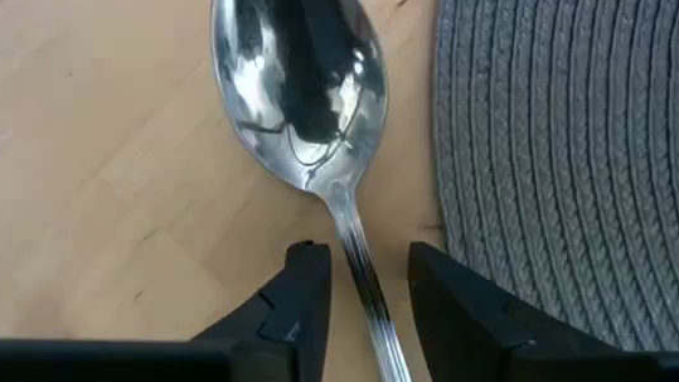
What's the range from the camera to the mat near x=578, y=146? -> 10.3 centimeters
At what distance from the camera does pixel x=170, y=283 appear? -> 10.0 centimeters
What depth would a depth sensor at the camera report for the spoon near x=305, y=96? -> 9.2 centimeters
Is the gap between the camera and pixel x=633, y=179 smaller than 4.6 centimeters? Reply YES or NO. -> NO
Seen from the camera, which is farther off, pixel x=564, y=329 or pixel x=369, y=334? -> Pixel x=369, y=334
